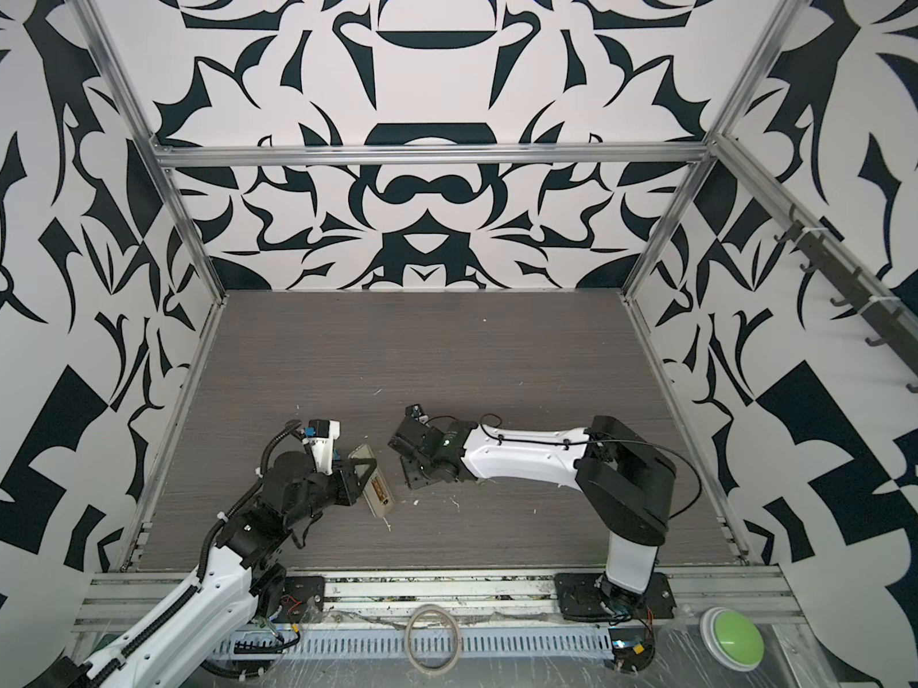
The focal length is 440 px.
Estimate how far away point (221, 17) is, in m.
0.756
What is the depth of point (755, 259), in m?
0.835
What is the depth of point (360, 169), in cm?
99.8
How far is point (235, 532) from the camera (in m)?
0.600
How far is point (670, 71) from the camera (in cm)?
84.1
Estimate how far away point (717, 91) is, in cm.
86.9
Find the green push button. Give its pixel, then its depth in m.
(731, 638), 0.700 m
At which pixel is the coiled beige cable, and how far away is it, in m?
(409, 629), 0.710 m
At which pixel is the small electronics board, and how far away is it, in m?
(633, 648), 0.716 m
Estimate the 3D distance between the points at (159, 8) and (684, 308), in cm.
124.5
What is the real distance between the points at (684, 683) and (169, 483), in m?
0.977
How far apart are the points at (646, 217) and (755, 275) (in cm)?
32.2
